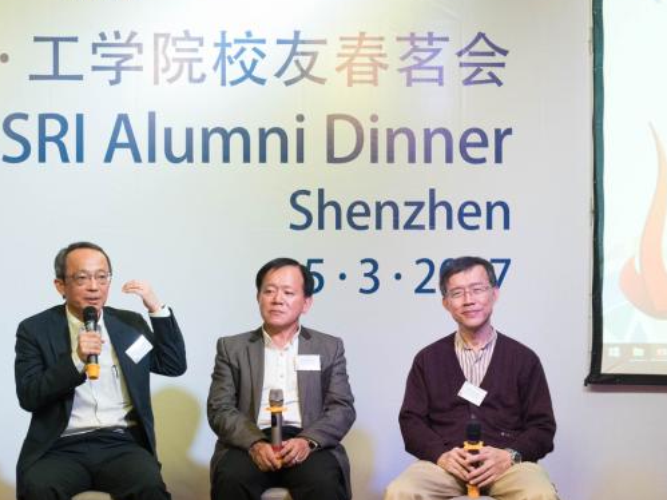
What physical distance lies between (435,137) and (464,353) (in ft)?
4.47

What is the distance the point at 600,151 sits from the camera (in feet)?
16.5

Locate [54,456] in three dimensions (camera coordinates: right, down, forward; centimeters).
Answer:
(-96, 71, 383)

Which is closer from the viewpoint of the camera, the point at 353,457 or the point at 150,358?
the point at 150,358

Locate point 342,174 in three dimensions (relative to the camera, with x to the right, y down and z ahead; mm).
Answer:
(39, -332, 5035)

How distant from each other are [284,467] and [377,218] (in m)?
1.57

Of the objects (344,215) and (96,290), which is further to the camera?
(344,215)

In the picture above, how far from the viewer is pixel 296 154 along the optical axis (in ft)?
16.5

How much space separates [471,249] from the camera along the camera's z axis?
508 centimetres

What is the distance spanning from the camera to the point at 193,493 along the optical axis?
495 centimetres

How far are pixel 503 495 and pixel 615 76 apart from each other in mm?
2196

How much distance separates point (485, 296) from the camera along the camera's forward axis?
13.0 ft

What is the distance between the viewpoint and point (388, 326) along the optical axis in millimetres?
5035

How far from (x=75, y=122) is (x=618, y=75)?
7.81 feet

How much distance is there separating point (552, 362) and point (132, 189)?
200 centimetres

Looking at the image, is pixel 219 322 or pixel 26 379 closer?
pixel 26 379

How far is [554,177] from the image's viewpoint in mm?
5097

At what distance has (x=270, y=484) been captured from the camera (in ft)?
12.5

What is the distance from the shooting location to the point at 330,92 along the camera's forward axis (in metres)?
5.05

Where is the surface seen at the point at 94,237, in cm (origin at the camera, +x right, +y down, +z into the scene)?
(-105, -6, 494)

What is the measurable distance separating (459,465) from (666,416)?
174 centimetres
